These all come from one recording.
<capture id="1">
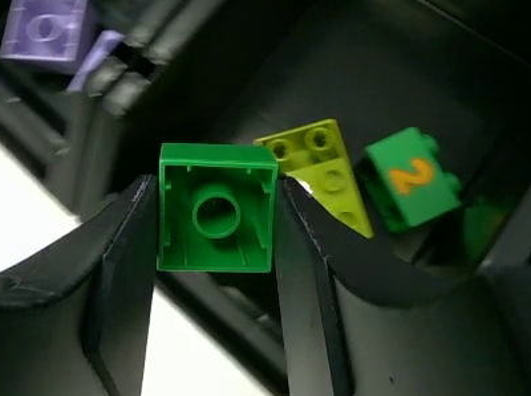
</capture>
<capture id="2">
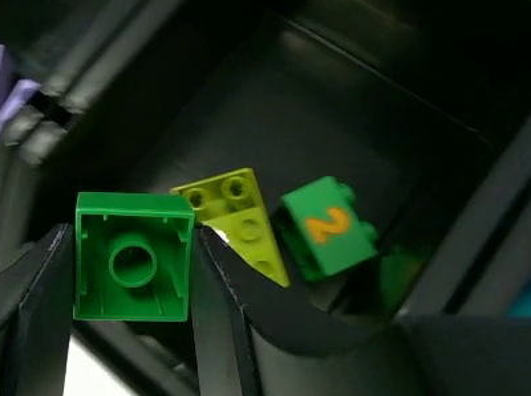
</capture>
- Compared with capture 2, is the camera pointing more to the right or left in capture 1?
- left
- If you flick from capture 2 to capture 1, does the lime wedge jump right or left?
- right
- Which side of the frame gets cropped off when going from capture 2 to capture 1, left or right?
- right
